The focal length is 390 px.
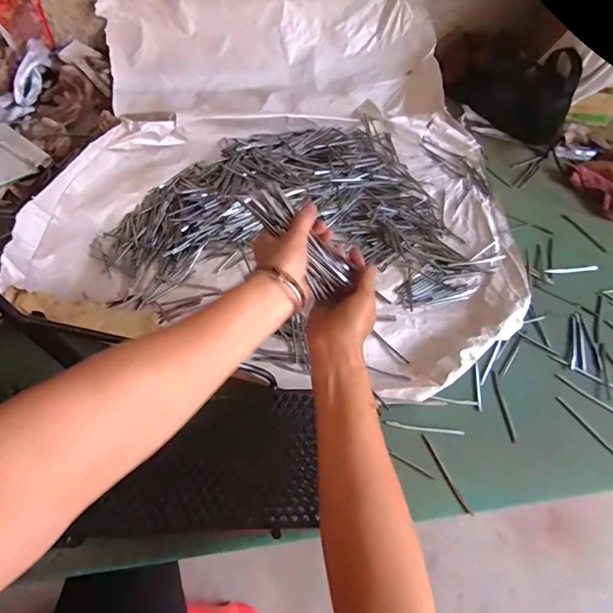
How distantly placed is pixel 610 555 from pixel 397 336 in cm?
98.7

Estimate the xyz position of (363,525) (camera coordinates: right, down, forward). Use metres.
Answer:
(0.045, 0.174, 0.308)

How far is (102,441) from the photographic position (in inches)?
9.54

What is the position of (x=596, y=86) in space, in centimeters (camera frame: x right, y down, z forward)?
(62.8, -47.7, 83.7)

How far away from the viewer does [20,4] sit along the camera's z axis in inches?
33.48

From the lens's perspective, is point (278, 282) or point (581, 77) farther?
point (581, 77)

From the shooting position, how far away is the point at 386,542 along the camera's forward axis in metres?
0.298

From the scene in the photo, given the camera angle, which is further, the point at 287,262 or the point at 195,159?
the point at 195,159

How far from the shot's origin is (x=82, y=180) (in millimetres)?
682

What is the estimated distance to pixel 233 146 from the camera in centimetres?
78.2

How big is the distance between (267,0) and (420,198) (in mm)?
602

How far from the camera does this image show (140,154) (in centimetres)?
77.6

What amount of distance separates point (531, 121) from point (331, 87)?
18.22 inches

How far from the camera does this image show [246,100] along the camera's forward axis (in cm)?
89.8

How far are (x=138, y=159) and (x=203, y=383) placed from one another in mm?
636

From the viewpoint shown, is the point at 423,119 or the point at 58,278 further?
the point at 423,119

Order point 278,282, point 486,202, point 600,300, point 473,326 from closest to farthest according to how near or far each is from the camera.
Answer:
point 278,282, point 473,326, point 600,300, point 486,202

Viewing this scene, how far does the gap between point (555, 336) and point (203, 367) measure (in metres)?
0.569

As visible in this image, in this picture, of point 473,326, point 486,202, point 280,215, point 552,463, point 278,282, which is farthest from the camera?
point 486,202

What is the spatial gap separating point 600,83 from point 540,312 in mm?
584

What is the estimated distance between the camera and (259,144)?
78.9 centimetres

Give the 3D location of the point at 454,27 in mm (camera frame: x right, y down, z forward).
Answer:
(385, -725, 1004)

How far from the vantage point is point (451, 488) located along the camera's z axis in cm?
47.6
